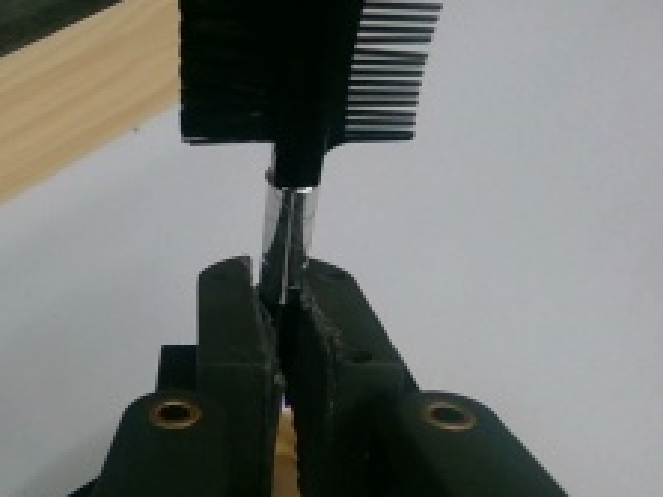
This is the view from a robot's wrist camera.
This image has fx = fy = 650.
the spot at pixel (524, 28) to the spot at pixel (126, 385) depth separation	19cm
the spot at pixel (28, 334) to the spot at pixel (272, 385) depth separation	16cm
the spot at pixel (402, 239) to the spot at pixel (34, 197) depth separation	5cm
